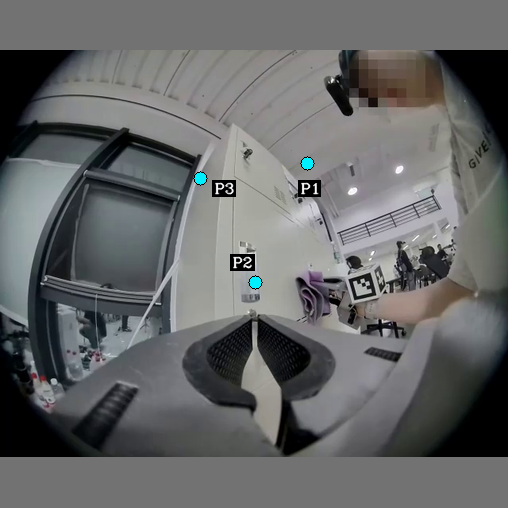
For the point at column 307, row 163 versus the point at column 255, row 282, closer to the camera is the point at column 255, row 282.
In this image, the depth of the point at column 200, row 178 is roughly 56.4 cm.
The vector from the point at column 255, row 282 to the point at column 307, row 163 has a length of 202.6 cm.
